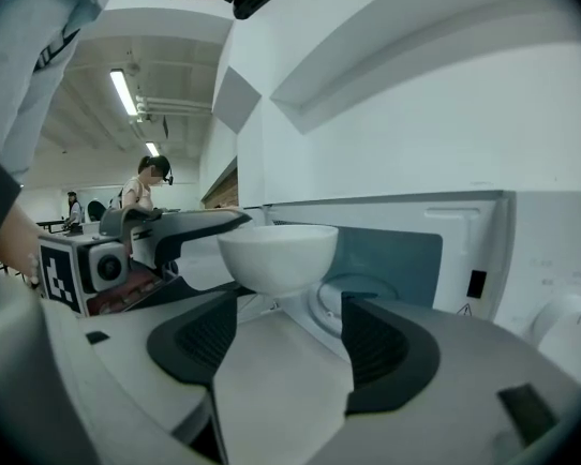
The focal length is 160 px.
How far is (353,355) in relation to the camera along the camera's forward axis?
0.078 metres

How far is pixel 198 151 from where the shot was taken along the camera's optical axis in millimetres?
3769

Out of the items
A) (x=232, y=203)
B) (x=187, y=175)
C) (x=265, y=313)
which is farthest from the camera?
(x=187, y=175)

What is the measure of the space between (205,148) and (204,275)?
11.576ft

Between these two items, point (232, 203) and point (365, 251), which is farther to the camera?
point (232, 203)

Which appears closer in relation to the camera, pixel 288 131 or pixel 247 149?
pixel 288 131

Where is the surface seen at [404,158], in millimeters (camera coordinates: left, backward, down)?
(-284, -324, -177)

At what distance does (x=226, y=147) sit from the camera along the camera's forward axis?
1273mm

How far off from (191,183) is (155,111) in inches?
94.58

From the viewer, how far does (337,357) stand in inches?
8.85

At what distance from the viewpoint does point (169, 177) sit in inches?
41.80

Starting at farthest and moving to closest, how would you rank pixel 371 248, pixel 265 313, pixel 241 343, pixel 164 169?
pixel 164 169 → pixel 371 248 → pixel 265 313 → pixel 241 343

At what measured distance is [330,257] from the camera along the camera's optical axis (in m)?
0.114

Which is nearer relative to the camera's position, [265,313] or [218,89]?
[265,313]

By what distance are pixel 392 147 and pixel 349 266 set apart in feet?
1.131

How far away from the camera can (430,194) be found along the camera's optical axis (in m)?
0.097

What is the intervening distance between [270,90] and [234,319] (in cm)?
74.7

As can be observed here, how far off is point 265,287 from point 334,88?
66.3 cm

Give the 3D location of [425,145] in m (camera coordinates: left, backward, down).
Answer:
(-0.313, -0.275, -0.192)

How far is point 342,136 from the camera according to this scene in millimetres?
464

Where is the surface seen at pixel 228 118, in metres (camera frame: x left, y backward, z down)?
(0.344, -0.728, -0.629)

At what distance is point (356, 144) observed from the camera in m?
0.429

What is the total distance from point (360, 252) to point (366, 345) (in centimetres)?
40.6
